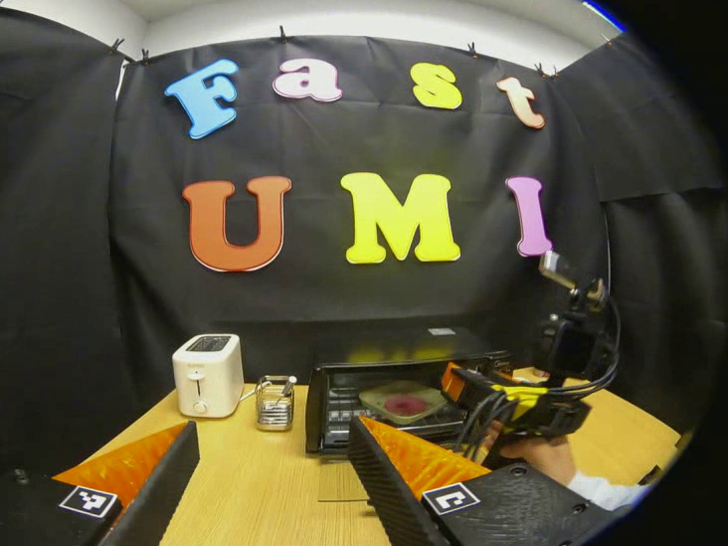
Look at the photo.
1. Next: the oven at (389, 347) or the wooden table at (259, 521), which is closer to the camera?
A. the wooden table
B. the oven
A
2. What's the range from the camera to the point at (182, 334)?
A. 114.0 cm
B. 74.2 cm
B
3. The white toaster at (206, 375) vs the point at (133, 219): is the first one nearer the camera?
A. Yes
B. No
A
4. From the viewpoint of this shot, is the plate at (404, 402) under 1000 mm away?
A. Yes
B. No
A
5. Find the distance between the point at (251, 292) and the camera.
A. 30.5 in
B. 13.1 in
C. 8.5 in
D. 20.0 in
A
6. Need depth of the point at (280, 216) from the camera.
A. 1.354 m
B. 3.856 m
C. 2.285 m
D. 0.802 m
D
